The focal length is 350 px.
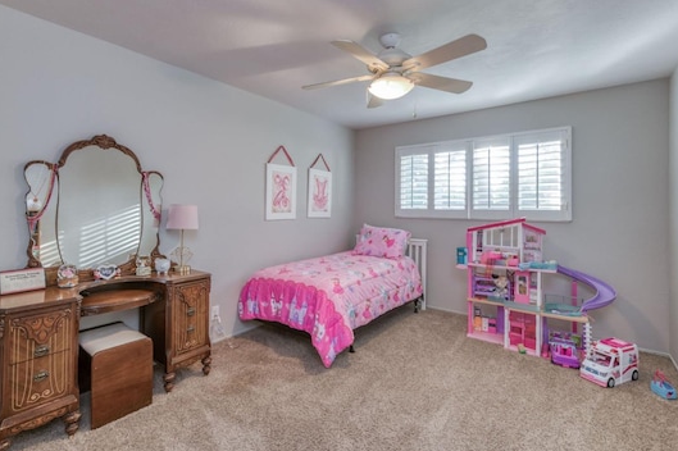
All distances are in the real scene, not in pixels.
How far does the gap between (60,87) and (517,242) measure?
167 inches

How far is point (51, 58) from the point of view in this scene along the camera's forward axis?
7.19ft

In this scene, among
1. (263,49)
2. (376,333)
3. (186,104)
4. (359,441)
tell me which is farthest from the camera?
(376,333)

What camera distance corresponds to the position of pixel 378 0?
1.98 m

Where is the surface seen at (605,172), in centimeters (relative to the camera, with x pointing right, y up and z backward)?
(265, 54, -360)

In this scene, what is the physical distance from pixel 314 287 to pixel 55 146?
2.20 metres

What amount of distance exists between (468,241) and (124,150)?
3411 millimetres

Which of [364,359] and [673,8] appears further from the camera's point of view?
[364,359]

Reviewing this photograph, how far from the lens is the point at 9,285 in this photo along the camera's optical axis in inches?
78.4

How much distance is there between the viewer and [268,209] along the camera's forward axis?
391 cm

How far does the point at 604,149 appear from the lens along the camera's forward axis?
3594 millimetres

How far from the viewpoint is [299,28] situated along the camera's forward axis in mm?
2276

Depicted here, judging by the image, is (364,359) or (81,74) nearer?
(81,74)

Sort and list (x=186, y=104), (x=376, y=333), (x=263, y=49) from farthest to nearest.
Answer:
(x=376, y=333) > (x=186, y=104) > (x=263, y=49)

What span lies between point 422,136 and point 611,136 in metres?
2.01

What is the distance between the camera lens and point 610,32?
244 centimetres

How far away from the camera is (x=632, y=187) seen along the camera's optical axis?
11.4 ft

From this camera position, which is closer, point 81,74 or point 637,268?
point 81,74

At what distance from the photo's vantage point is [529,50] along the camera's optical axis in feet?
8.79

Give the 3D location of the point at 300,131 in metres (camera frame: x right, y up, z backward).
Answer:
(-0.50, 1.20, -4.32)

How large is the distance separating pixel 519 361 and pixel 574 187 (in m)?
1.90

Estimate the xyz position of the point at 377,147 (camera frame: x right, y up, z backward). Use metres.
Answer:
(0.56, 1.18, -5.19)

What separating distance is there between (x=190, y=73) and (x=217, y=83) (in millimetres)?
288
